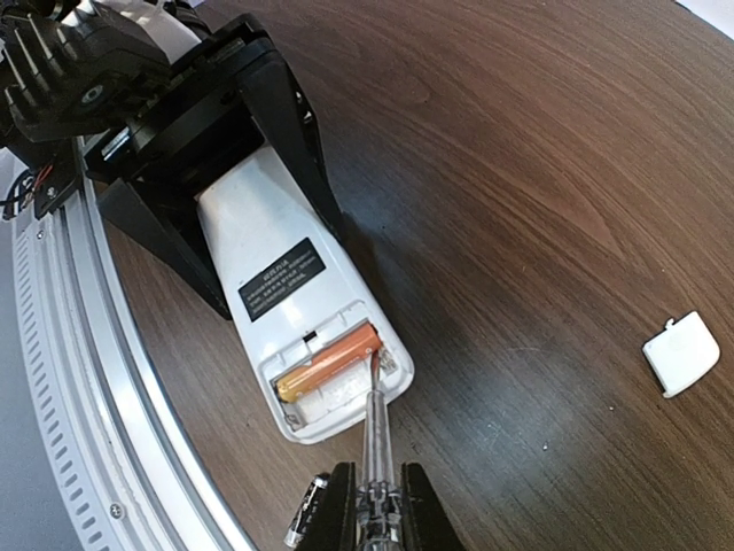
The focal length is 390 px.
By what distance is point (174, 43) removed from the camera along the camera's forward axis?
4.78 inches

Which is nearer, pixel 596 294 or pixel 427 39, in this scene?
pixel 596 294

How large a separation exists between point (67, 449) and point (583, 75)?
503 mm

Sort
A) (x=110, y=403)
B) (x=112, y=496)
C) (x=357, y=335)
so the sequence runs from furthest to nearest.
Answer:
(x=110, y=403) > (x=112, y=496) > (x=357, y=335)

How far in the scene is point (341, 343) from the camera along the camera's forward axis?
5.28 inches

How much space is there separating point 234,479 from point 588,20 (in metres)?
0.502

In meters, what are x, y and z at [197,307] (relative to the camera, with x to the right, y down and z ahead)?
(-0.112, 0.022, 0.233)

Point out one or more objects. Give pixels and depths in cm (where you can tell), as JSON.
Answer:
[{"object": "dark wooden tabletop", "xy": [516, 172], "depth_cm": 23.8}, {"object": "thin clear-handled screwdriver", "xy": [374, 436]}]

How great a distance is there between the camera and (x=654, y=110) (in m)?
0.247

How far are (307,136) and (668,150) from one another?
0.269m

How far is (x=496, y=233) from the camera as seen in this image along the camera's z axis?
22.2 cm

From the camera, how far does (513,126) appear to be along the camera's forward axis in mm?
254

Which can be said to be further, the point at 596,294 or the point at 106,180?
the point at 596,294

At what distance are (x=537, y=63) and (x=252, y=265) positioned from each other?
290mm

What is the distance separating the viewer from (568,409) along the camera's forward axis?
6.92 inches

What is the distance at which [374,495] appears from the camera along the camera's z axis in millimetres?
82

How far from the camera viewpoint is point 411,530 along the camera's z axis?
6.4cm

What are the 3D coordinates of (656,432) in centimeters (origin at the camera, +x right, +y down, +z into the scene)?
(15.4, 8.6, 16.0)
